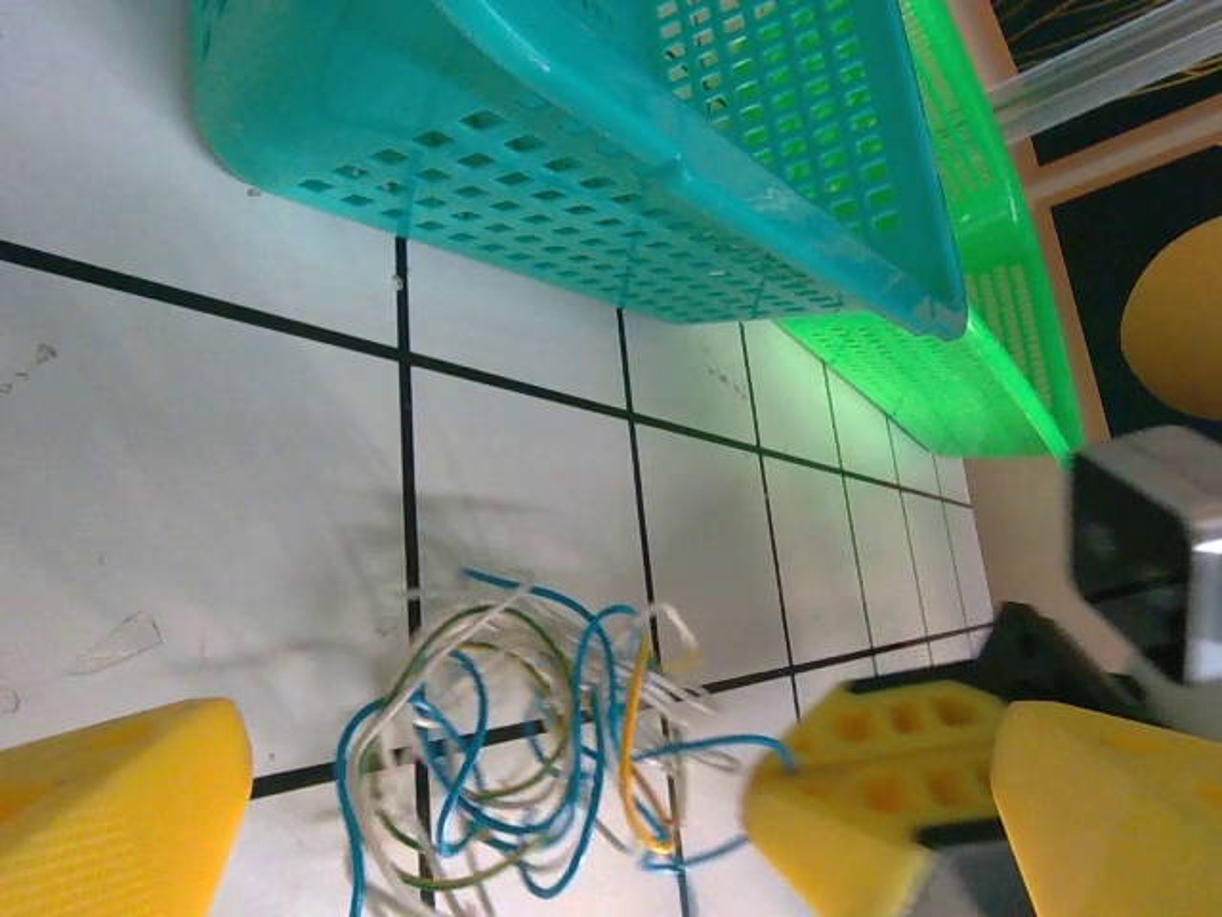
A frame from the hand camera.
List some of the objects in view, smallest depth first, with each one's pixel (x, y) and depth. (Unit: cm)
- teal plastic basket: [688, 161], 11.8 cm
- green plastic basket: [1005, 388], 40.0 cm

